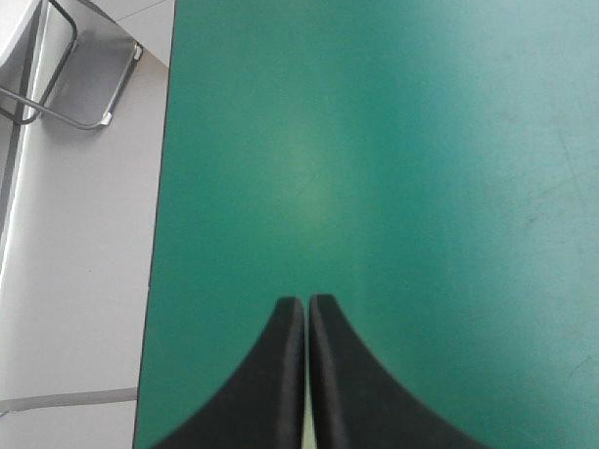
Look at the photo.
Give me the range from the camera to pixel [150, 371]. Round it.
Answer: Pixel [150, 371] sits about 0.42m away.
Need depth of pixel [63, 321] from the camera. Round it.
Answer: Approximately 1.92m.
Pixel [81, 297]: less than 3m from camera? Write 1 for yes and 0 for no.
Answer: 1
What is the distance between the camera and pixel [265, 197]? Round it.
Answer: It's 0.42m away.
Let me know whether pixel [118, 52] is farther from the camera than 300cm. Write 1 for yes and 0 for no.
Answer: 0
